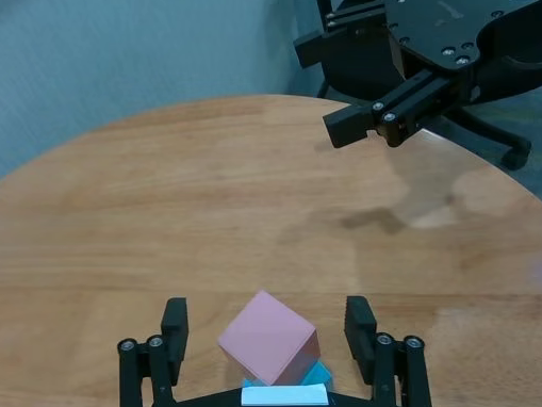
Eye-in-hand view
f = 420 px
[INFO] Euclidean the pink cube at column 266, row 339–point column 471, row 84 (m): 0.154
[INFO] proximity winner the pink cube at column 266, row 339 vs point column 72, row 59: pink cube at column 266, row 339
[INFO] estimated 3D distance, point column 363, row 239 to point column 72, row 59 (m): 0.458
